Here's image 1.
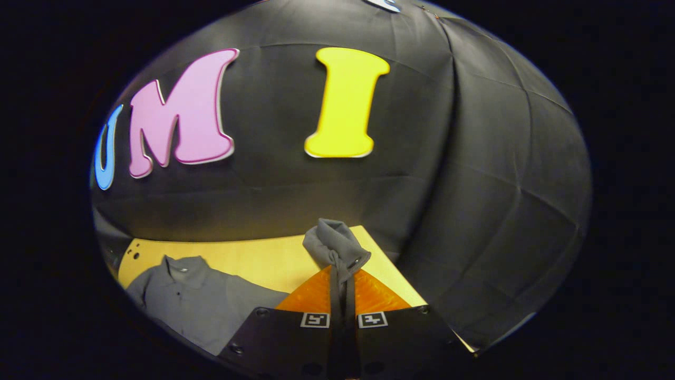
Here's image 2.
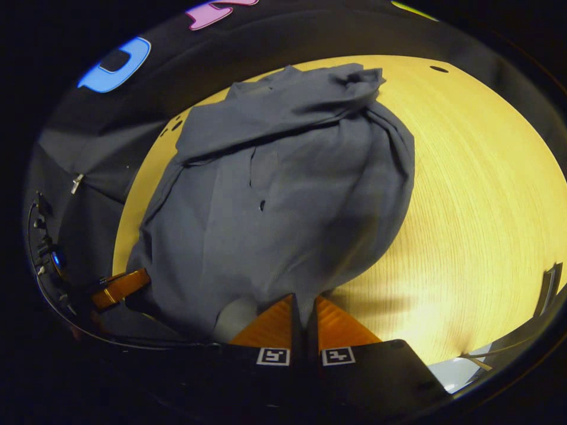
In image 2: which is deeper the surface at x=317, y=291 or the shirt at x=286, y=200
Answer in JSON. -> {"answer": "shirt at x=286, y=200"}
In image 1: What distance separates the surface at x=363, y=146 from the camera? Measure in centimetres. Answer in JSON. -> {"answer_cm": 25.7}
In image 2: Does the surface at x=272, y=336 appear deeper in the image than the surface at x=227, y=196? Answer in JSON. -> {"answer": false}
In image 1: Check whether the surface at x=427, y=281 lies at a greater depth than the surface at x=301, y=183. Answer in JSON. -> {"answer": true}
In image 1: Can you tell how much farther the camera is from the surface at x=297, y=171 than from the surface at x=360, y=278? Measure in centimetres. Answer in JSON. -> {"answer_cm": 14.4}
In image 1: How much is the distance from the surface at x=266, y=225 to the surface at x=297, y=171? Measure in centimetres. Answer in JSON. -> {"answer_cm": 15.4}
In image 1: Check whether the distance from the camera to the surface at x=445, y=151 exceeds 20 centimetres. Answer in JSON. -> {"answer": true}
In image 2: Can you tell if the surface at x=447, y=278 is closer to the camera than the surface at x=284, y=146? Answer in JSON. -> {"answer": true}
